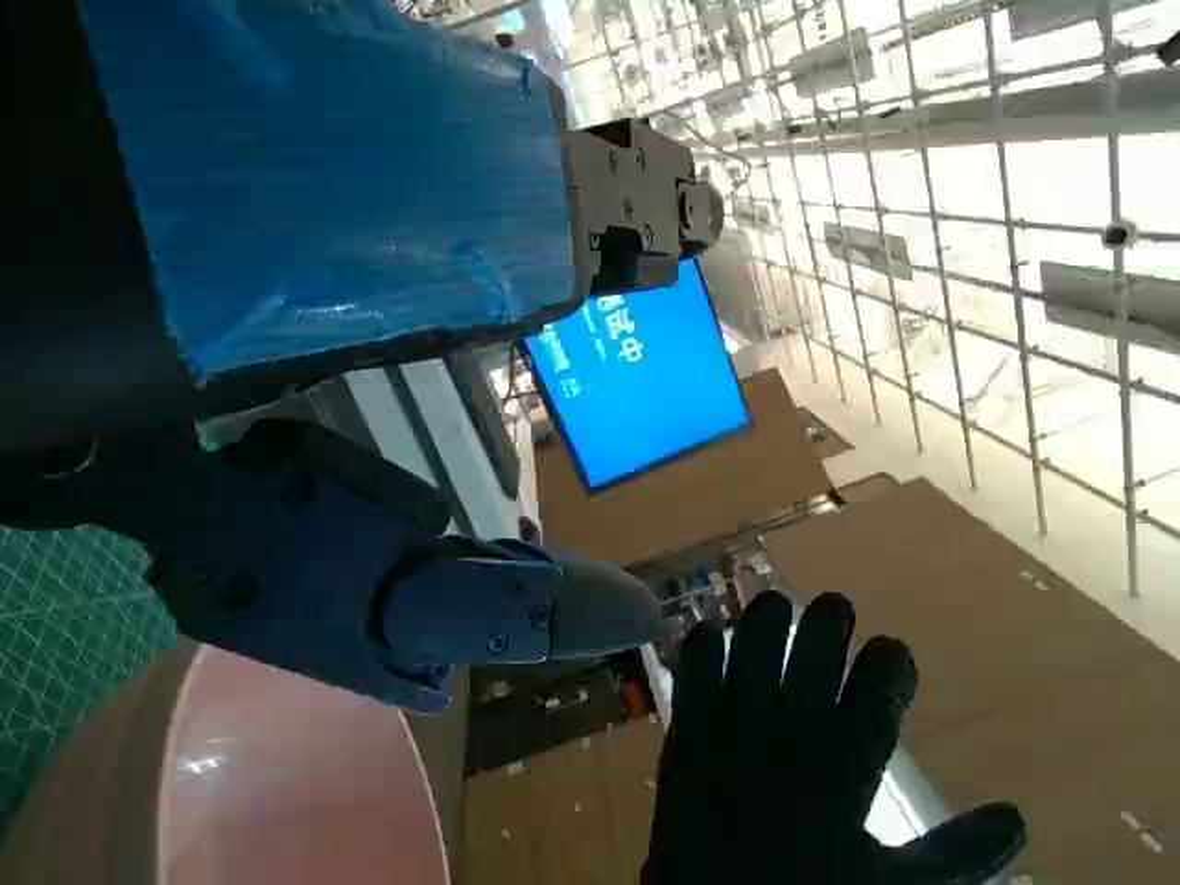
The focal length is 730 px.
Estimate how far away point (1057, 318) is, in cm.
293.4
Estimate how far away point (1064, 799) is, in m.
2.059
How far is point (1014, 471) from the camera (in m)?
3.575
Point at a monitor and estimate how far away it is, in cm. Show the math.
Pixel: (640, 388)
Endpoints: (551, 411), (723, 343)
Size in pixels = sqrt((723 - 551)**2 + (411 - 343)**2) = 185 px
True size ~ 33.2 cm
Distance = focal length * true size / size in pixels = 730 * 33.2 / 185 = 131.0 cm
